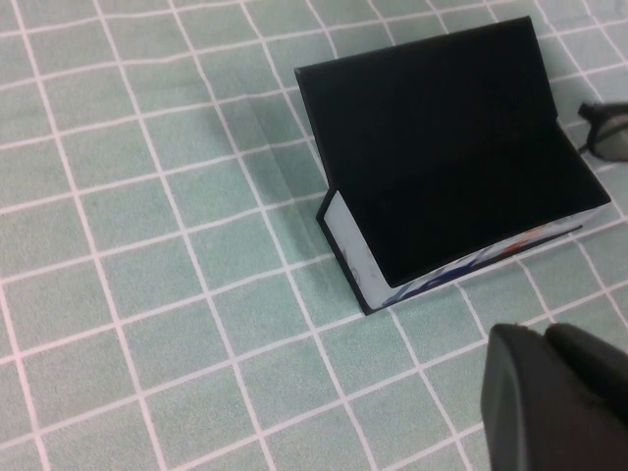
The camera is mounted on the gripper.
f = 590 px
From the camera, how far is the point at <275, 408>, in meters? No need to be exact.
About 0.30 m
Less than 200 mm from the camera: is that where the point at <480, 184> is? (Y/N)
N
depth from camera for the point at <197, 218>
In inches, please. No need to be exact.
About 13 in
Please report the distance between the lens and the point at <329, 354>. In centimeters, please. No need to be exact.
About 32 cm
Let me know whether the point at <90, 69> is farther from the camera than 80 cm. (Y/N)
N
